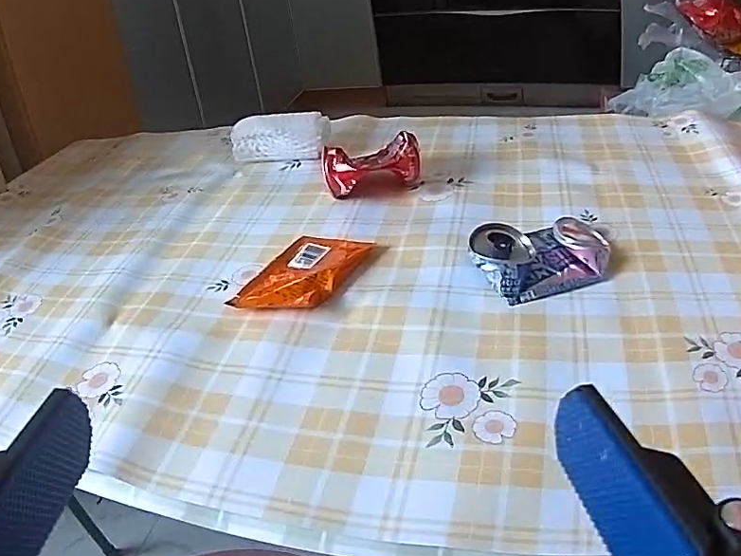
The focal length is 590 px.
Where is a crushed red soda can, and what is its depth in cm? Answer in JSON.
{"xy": [400, 161], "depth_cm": 56.7}
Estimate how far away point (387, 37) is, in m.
2.071
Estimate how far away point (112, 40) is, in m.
1.093
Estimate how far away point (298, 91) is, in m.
2.214
